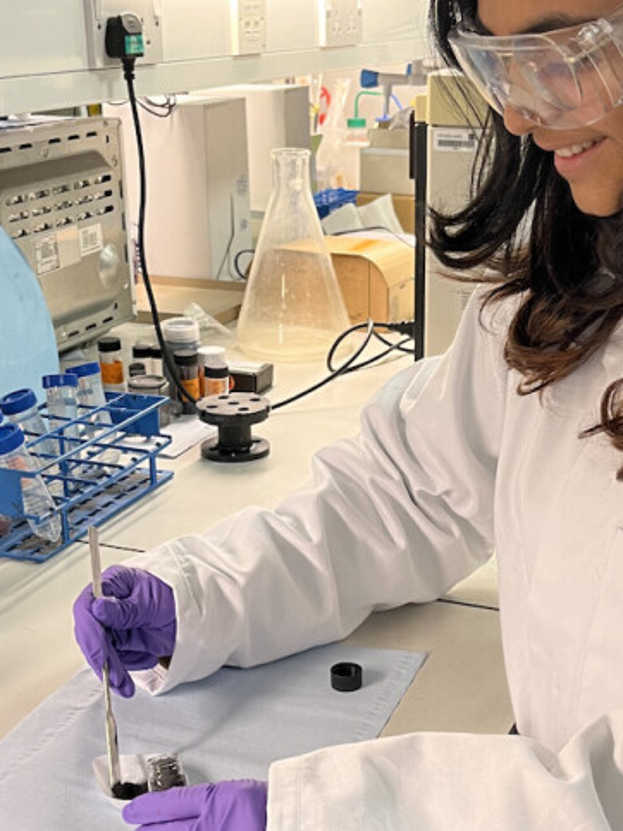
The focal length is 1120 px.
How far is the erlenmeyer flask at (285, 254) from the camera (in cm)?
206.1
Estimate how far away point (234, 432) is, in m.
1.59
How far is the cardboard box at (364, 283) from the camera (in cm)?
224.4
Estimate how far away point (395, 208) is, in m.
2.88
